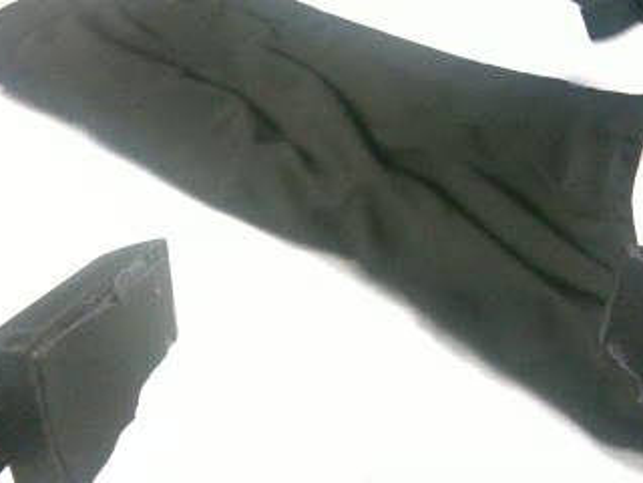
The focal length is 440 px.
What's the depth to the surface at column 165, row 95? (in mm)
~243 millimetres
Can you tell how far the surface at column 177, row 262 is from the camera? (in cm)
~18.5 centimetres
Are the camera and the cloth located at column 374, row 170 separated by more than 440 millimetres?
No
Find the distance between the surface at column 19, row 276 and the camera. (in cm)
~17.7 centimetres
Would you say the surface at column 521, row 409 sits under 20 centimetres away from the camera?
Yes
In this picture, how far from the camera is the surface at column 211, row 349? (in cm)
~16.3 centimetres
